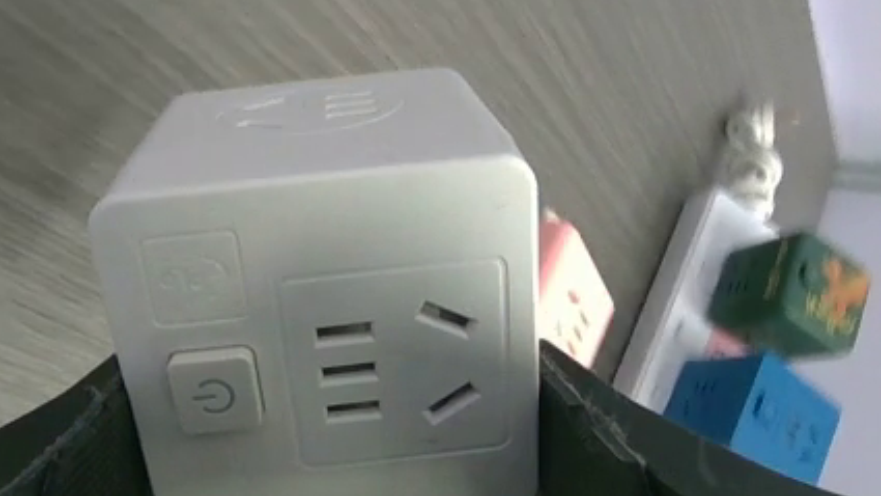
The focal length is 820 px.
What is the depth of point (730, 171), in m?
0.56
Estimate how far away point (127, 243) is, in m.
0.10
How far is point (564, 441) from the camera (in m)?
0.11
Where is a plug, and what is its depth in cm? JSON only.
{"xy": [316, 245], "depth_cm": 10.5}
